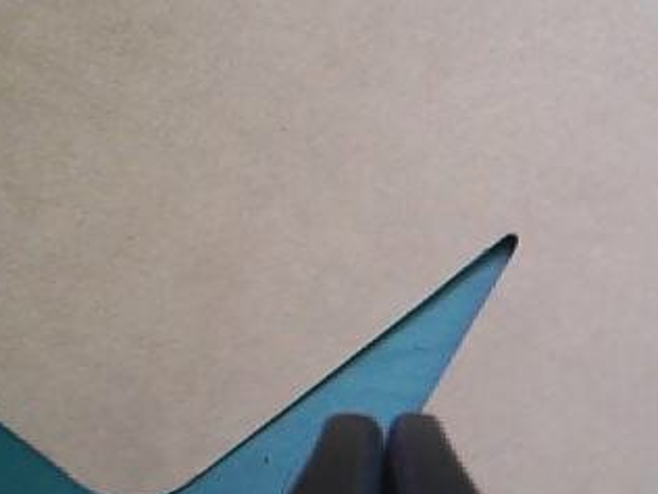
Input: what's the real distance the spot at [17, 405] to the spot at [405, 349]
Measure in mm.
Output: 82
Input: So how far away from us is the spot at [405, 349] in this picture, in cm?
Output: 22.3
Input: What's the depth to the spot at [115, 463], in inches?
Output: 8.4
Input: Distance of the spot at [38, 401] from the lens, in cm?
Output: 21.8
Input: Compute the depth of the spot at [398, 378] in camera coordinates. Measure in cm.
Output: 22.1
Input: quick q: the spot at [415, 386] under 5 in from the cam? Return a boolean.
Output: False
